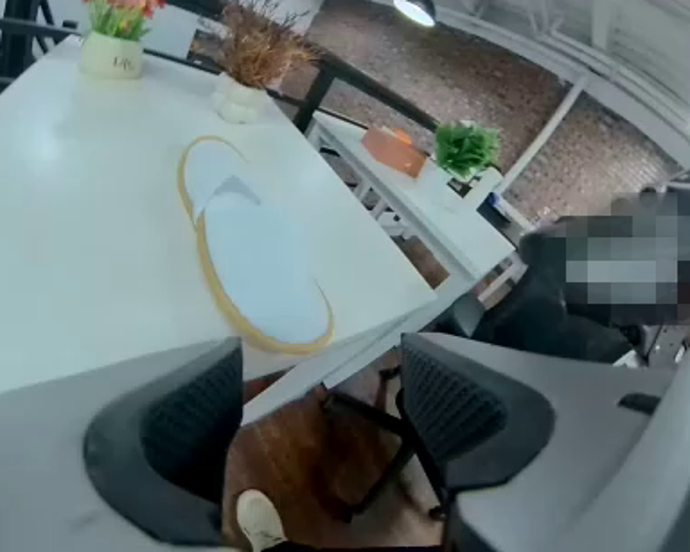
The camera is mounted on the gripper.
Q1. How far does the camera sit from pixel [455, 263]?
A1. 32.6 inches.

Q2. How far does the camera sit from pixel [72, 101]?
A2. 9.1 inches.

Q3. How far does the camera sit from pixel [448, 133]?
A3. 33.0 inches.

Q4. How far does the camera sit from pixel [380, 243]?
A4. 19.2 inches.

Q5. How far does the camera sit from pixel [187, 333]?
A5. 7.9 inches.

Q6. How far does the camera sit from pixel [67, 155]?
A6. 7.7 inches.

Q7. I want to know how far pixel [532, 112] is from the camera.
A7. Estimated at 142.6 inches.

